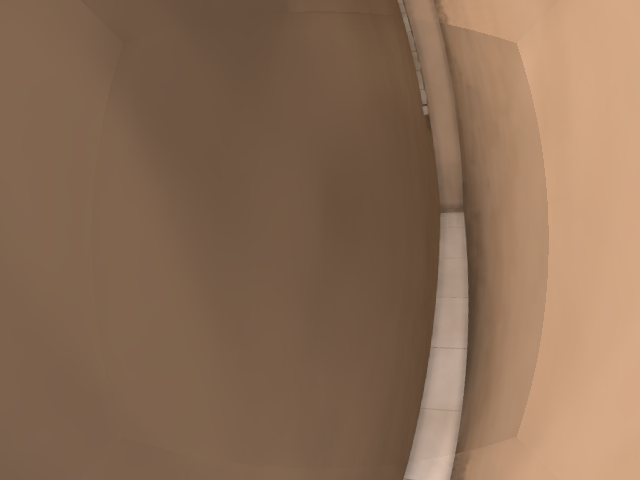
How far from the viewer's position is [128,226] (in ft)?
0.25

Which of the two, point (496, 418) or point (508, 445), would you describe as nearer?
point (508, 445)

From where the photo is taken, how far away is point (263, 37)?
13.6 centimetres

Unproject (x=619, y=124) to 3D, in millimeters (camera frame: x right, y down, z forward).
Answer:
(125, -48, 68)

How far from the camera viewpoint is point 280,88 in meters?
0.15

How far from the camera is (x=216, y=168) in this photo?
4.39 inches

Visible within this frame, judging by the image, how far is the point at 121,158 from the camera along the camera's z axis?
2.87 inches

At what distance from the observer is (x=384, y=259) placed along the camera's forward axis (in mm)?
360

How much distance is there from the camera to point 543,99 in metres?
0.15

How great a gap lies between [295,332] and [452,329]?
128.9 centimetres

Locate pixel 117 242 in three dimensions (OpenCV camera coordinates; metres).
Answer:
(-0.061, 0.001, 0.073)

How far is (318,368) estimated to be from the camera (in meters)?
0.19

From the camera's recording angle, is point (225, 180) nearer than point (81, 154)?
No

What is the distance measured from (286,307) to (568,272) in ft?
0.60

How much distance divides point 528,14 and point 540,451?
0.32m

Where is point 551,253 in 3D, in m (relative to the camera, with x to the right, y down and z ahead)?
(0.180, 0.010, 0.176)

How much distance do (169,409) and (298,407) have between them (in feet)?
0.33

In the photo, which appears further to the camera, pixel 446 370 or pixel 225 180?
pixel 446 370

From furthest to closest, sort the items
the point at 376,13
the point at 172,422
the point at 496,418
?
1. the point at 376,13
2. the point at 496,418
3. the point at 172,422

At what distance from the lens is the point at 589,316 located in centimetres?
10.6

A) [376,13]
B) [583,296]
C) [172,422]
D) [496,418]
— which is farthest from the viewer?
[376,13]

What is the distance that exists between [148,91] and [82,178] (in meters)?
0.04

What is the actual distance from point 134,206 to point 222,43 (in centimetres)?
8.7
